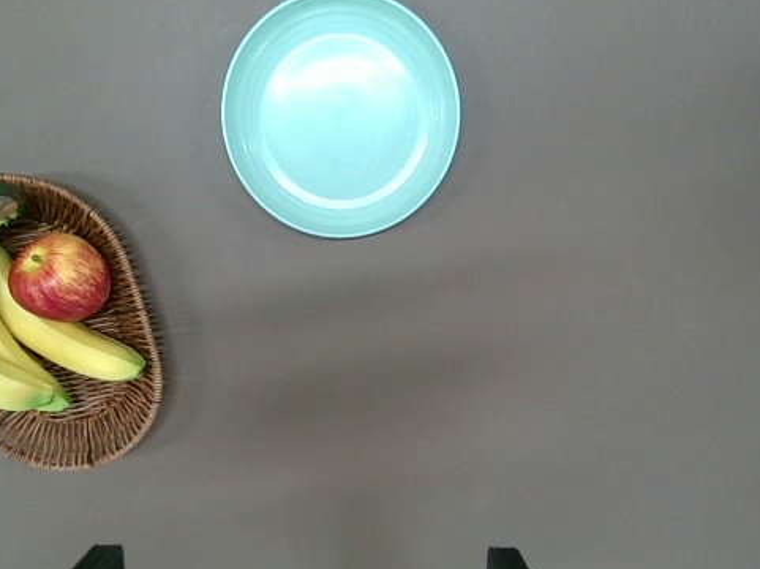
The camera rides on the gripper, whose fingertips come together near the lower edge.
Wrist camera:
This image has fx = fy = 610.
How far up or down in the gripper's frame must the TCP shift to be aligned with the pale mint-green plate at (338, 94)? It's 22.9 cm up.
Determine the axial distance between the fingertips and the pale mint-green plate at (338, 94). Looks like 37.4 cm.
